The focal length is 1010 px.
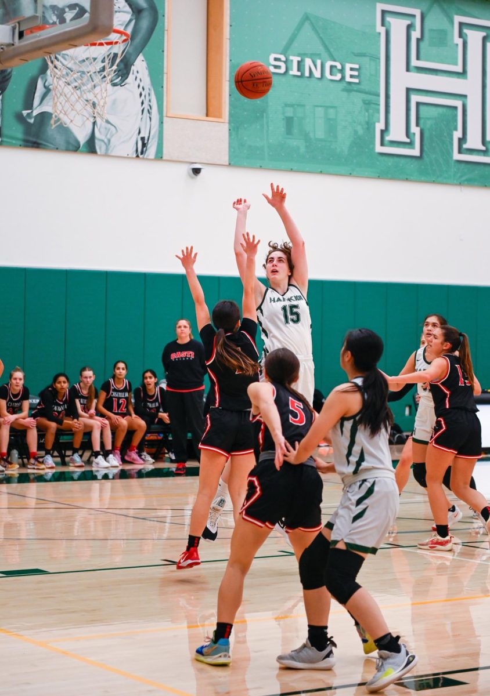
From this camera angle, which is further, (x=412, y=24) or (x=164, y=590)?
(x=412, y=24)

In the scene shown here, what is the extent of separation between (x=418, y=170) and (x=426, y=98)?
1.31 m

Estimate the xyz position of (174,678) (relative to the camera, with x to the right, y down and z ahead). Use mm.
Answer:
(-309, 1449, 4398)

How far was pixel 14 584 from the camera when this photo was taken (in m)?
6.35

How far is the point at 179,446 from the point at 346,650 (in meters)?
8.30

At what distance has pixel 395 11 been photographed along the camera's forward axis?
1808cm

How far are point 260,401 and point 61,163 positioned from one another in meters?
11.5

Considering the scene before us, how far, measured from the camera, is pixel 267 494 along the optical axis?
467cm

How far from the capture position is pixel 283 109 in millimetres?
17062

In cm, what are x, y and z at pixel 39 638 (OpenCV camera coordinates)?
(-103, 146, 504)

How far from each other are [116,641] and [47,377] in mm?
10526

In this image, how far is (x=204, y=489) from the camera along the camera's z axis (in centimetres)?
662

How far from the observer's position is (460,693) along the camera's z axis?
4.24m

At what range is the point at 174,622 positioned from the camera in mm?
5453

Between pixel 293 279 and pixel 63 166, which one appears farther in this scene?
pixel 63 166

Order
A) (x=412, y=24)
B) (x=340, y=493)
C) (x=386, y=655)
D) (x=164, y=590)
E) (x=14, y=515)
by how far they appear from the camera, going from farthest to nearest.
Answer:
(x=412, y=24)
(x=340, y=493)
(x=14, y=515)
(x=164, y=590)
(x=386, y=655)

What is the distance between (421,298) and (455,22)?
520cm

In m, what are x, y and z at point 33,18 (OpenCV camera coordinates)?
(-1.35, -2.11, 6.43)

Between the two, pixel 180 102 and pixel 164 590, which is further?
pixel 180 102

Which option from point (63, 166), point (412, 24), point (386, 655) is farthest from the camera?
point (412, 24)

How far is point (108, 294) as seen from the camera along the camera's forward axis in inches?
615

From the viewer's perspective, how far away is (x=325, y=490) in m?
11.8

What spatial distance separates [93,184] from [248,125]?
2935 millimetres
